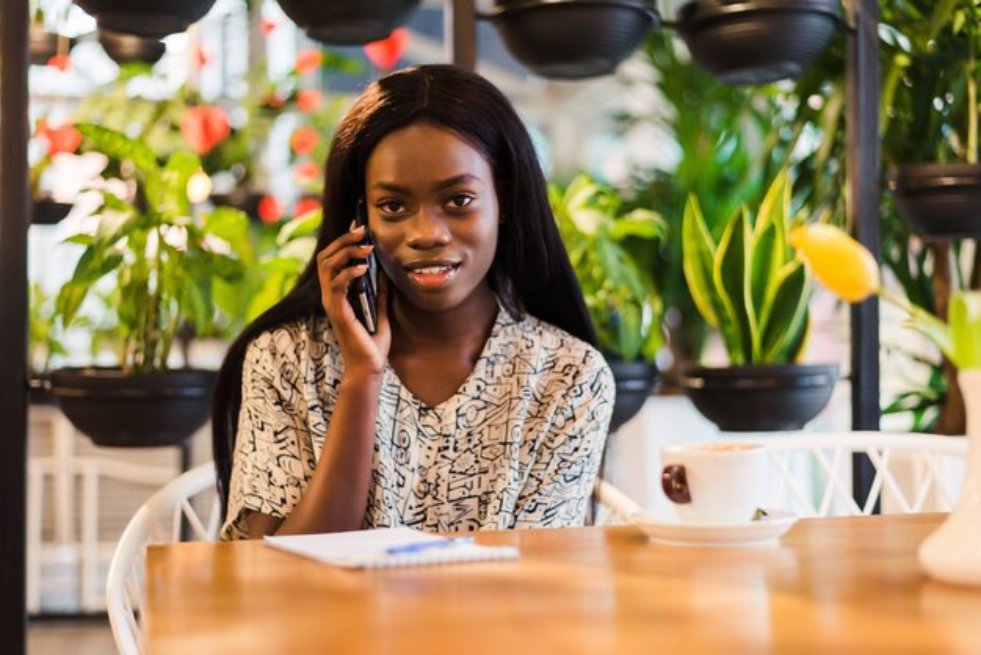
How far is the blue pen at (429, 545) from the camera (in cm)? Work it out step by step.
Opposite edges: (385, 551), (473, 539)
Real size parallel to the image plane ~ 7.5 cm
Size in pixels = sqrt((473 - 385)**2 + (551 - 539)**2) = 89 px
Focal length ~ 1420 px
Distance = focal length * real size / size in pixels = 1420 * 7.5 / 89 = 119.7 cm
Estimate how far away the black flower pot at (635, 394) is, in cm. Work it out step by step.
Opposite edges: (612, 356), (612, 432)
Real size parallel to the image plane ~ 13.7 cm
Size in pixels = 432 - 356 = 76 px
Distance = focal length * real size / size in pixels = 1420 * 13.7 / 76 = 256.0 cm
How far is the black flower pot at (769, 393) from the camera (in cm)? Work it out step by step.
Opposite edges: (684, 391), (833, 391)
Real size parallel to the image plane ~ 26.6 cm
Size in pixels = 833 - 684 = 149 px
Distance = focal length * real size / size in pixels = 1420 * 26.6 / 149 = 253.5 cm
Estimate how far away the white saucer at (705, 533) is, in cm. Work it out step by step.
Opposite edges: (632, 526), (798, 518)
Real size parallel to the image plane ~ 14.6 cm
Size in pixels = sqrt((798 - 632)**2 + (526 - 518)**2) = 166 px
Distance = focal length * real size / size in pixels = 1420 * 14.6 / 166 = 124.9 cm
